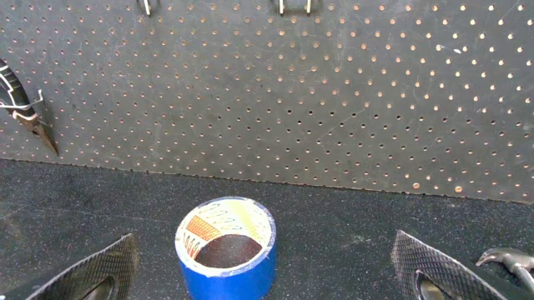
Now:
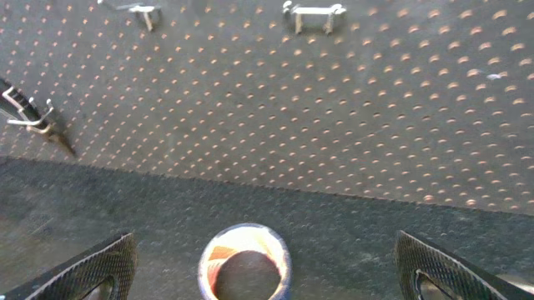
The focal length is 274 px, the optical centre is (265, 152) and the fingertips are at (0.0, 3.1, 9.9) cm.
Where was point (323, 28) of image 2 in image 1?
[303, 9]
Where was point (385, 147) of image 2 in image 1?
[368, 129]
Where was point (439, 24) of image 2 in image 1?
[403, 4]
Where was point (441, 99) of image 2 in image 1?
[414, 75]
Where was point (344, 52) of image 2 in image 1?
[323, 31]
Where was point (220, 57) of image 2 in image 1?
[211, 40]
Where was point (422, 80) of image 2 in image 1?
[395, 56]
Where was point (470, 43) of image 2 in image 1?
[432, 20]
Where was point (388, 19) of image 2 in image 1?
out of view
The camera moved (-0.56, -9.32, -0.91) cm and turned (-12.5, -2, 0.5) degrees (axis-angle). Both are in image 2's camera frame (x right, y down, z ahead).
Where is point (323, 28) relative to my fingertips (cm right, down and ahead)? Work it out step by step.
Same point in image 1: (303, 9)
Lens distortion: small
With the camera's turn undone = (303, 9) rotated by (12.5, 2, -0.5) degrees = (318, -80)
Shift in y = -80 - 28 = -108 px
Pixels from centre = -80 - 152 = -232 px
Depth = (focal length * move down - pixels from centre * move ahead) / shift = (274 * (-9.32) - (-232) * (-0.91)) / (-108) = (-2553.68 - 211.12) / (-108) = -2764.8 / (-108) = 25.6 cm
Right of the camera = (x - centre x) * depth / focal length = (323 - 265) * 25.6 / 274 = 5.4 cm
Down from the camera = (y - centre y) * depth / focal length = (28 - 152) * 25.6 / 274 = -11.6 cm
From the fingertips = (right, down, depth) - fingertips = (5.4, -11.6, 25.6) - (0.0, 3.1, 9.9) = (5.4, -14.7, 15.7) cm
Between the fingers? no
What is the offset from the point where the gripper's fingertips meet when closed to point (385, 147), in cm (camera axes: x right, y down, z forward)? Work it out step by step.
Same point in image 1: (368, 129)
Lens distortion: small
With the camera's turn undone = (368, 129) rotated by (12.5, 2, -0.5) degrees = (383, 65)
Shift in y = 65 - 147 = -82 px
Pixels from centre = 65 - 152 = -87 px
Depth = (focal length * move down - pixels from centre * move ahead) / shift = (274 * (-9.32) - (-87) * (-0.91)) / (-82) = (-2553.68 - 79.17) / (-82) = -2632.85 / (-82) = 32.1 cm
Right of the camera = (x - centre x) * depth / focal length = (385 - 265) * 32.1 / 274 = 14.1 cm
Down from the camera = (y - centre y) * depth / focal length = (147 - 152) * 32.1 / 274 = -0.6 cm
From the fingertips = (right, down, depth) - fingertips = (14.1, -0.6, 32.1) - (0.0, 3.1, 9.9) = (14.1, -3.7, 22.2) cm
Between the fingers? no
